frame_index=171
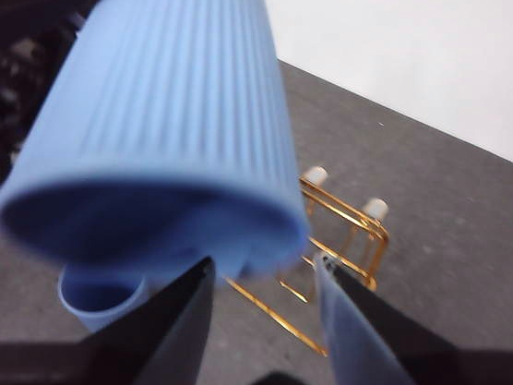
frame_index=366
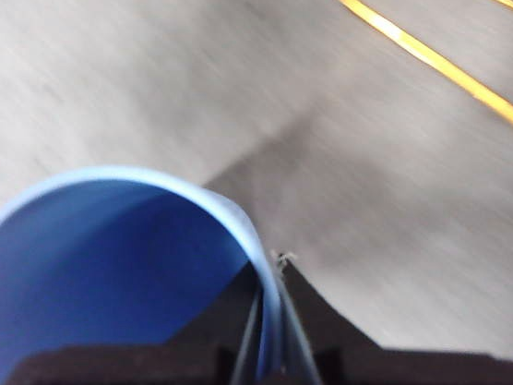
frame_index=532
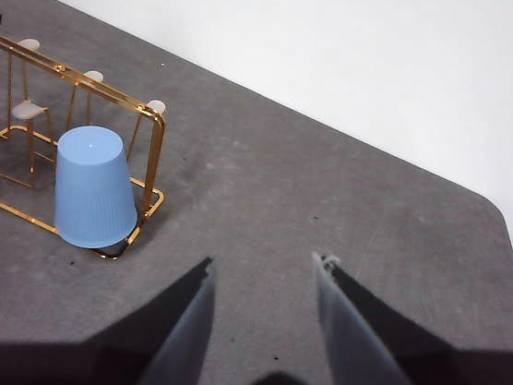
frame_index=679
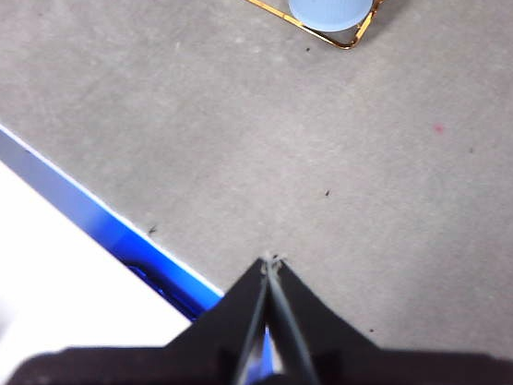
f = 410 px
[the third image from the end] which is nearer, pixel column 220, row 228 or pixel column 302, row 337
Pixel column 302, row 337.
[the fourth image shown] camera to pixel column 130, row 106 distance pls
41.9 centimeters.
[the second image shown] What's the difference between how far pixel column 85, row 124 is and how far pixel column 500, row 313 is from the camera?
5.0 centimeters.
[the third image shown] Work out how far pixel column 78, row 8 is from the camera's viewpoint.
84.4 centimeters.
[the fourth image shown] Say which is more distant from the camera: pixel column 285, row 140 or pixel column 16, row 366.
Pixel column 285, row 140.
